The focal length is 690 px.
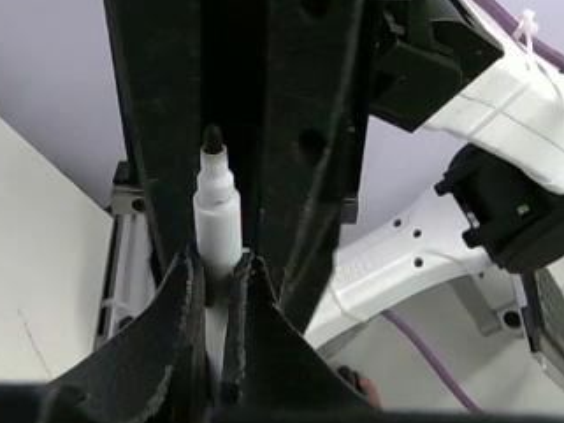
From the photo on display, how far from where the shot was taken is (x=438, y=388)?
1.236 m

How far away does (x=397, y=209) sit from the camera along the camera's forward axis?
923 millimetres

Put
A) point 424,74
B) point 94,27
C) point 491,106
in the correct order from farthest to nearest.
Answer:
point 94,27 → point 491,106 → point 424,74

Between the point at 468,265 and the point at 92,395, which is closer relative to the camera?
the point at 92,395

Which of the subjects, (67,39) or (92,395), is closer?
(92,395)

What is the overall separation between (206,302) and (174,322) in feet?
0.036

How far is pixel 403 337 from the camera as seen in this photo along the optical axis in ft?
3.750

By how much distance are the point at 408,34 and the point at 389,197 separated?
2.121 ft

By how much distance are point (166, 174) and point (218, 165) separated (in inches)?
1.87

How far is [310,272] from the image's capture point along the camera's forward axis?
202 millimetres

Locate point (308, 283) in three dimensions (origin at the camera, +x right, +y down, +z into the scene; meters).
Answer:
(0.007, 0.021, 0.202)

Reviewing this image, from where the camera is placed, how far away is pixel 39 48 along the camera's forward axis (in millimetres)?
702

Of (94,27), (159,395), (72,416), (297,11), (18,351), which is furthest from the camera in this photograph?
(94,27)

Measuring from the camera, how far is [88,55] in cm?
71.6

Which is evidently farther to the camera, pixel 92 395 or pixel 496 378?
pixel 496 378

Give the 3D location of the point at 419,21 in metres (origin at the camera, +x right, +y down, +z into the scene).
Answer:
(0.055, -0.077, 0.278)

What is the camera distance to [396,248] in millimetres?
521

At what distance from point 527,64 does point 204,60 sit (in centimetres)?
24.4

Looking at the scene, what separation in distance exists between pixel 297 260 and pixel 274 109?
0.149ft

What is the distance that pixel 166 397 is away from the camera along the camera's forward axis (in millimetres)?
74

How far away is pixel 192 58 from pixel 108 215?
2.139ft

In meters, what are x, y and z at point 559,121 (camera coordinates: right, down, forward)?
(0.157, -0.051, 0.393)

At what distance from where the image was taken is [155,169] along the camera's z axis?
167 mm
